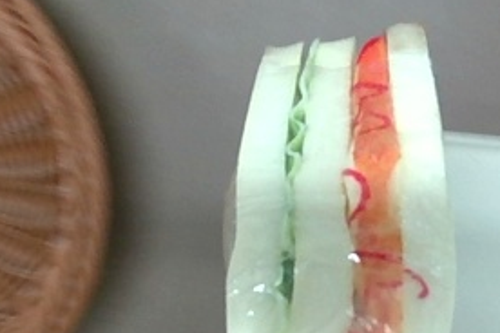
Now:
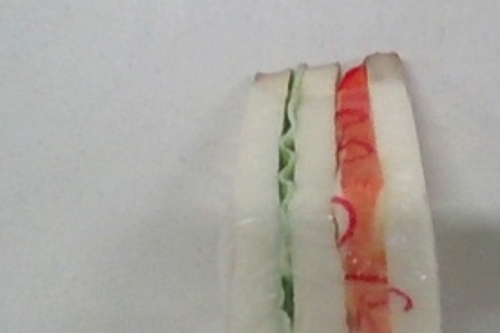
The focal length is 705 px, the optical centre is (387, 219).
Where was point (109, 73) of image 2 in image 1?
out of view
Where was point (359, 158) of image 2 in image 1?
moved
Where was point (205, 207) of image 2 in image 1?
out of view
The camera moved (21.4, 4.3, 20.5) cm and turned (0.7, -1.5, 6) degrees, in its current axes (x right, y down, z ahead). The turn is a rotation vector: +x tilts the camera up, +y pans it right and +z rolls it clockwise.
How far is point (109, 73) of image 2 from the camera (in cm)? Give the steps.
Same point in image 1: out of view, so can't triangulate
Depth by eye ≈ 22.0 cm
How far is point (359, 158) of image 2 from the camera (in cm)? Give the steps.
Same point in image 1: it moved, so can't triangulate
Depth by eye ≈ 17.3 cm
